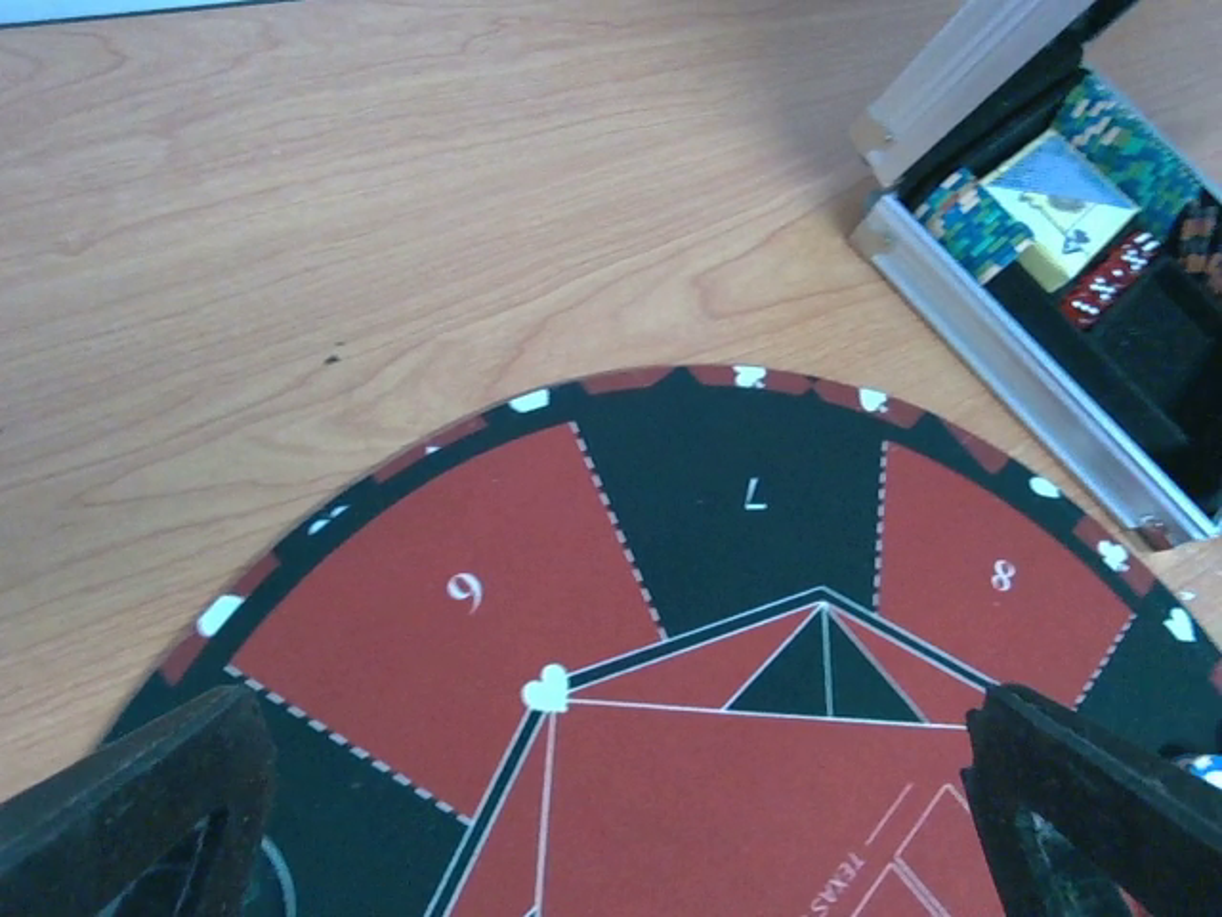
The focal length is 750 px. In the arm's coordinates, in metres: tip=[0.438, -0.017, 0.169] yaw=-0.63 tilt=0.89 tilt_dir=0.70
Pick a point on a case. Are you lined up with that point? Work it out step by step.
Case: at (1121, 396)
Spot straight below the gripper: (479, 772)
Offset right in the image ≈ 0.294 m
Offset up in the image ≈ 0.167 m
Image right, in the arm's axes = (cos(yaw), sin(yaw)) = (cos(-0.63), sin(-0.63)) = (0.808, -0.589)
Image up, in the arm's axes = (-sin(yaw), cos(yaw)) = (0.589, 0.808)
Move = offset right × image right + offset up × image up = 0.294 × (0.808, -0.589) + 0.167 × (0.589, 0.808) = (0.336, -0.038) m
Goal = tip + move = (0.438, -0.017) + (0.336, -0.038) = (0.774, -0.055) m
Length of the move = √(0.336² + (-0.038)²) = 0.338 m
Lined up (within 0.02 m)? 0.338 ≥ 0.02, so no
